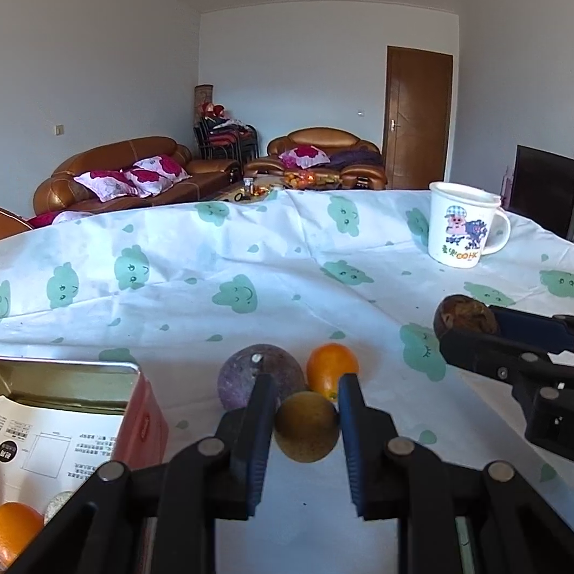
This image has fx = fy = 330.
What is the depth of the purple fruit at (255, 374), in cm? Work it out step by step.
Actual size ≈ 4.8 cm
Edge pixels: (218, 381), (300, 367)
Size in the image = sqrt((300 - 218)^2 + (381 - 367)^2) = 83 px
Distance from the camera = focal length * actual size / size in the image = 330 * 4.8 / 83 = 19.1 cm
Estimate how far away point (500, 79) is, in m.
2.216
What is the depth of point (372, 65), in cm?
340.5
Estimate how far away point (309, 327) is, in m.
0.283
